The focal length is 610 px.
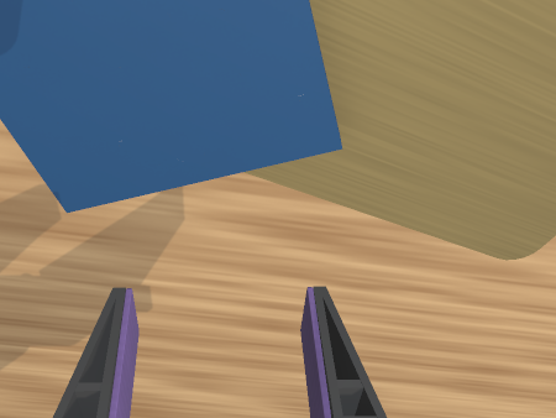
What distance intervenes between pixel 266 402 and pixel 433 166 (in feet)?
0.516

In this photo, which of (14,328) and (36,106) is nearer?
(36,106)

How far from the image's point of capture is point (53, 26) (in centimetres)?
14.7

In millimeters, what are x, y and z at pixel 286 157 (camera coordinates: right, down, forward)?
(2, -15, 179)

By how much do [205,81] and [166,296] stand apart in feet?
0.338

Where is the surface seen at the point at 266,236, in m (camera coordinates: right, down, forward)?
(-0.004, 0.010, 0.213)

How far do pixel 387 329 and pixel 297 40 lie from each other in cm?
14.3

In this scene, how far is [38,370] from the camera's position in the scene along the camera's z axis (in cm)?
26.8

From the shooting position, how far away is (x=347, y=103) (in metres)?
0.176

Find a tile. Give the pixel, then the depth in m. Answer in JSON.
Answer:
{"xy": [131, 52], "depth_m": 0.153}

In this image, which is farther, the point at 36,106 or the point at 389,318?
the point at 389,318

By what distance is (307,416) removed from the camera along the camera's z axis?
30.5 cm

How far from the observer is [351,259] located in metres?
0.223

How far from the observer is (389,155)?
190 mm

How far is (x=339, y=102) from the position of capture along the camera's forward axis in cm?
17.6

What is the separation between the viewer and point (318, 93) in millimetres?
165

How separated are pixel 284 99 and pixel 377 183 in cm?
4.9
